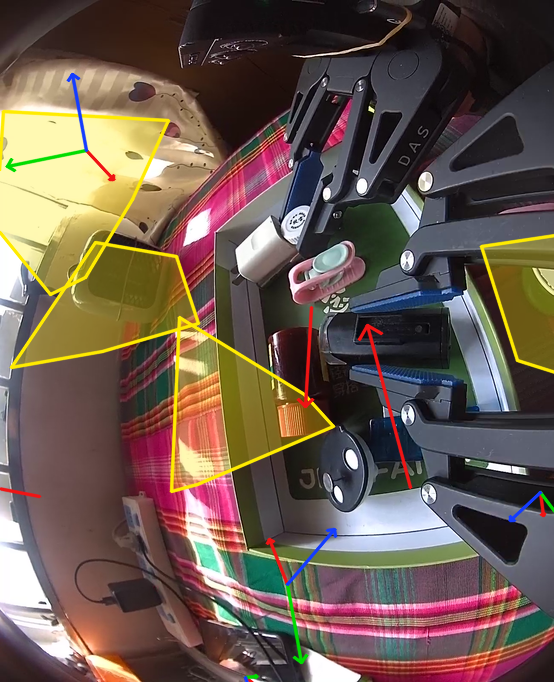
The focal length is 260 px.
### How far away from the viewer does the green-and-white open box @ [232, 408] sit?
The depth is 15.8 cm.

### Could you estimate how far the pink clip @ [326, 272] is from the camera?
I'd say 14.7 cm.

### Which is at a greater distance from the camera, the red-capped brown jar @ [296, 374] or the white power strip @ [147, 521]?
The white power strip is further.

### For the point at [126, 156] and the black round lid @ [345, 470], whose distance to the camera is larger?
It would be the point at [126, 156].

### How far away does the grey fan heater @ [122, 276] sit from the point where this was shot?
Somewhere near 28.2 cm.

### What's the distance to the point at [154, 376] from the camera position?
Roughly 30.9 cm from the viewpoint.

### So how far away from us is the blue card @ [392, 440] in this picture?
Looks like 10.9 cm.

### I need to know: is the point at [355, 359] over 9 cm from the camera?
Yes.

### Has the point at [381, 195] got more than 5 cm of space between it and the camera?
Yes.

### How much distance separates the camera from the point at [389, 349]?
About 11.0 cm.

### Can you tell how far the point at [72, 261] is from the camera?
Depth: 38.0 cm.

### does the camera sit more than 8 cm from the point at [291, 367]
Yes.

